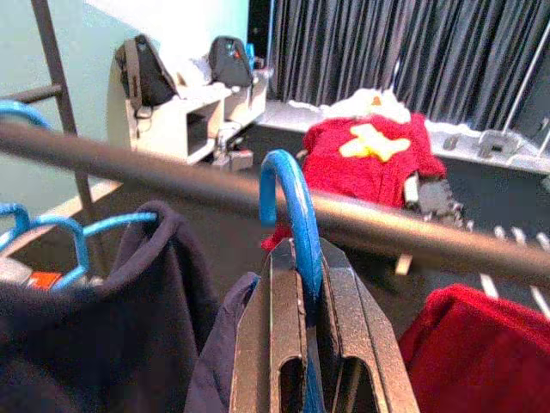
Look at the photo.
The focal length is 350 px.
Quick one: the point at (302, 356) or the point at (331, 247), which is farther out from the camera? point at (331, 247)
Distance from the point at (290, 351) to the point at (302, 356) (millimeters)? 2
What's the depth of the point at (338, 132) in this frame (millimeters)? 1478
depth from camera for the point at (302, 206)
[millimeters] 76
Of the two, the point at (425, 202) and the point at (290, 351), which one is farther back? point at (425, 202)
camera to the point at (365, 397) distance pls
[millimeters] 64
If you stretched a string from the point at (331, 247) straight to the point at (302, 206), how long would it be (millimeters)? 23
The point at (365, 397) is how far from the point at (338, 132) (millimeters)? 1472
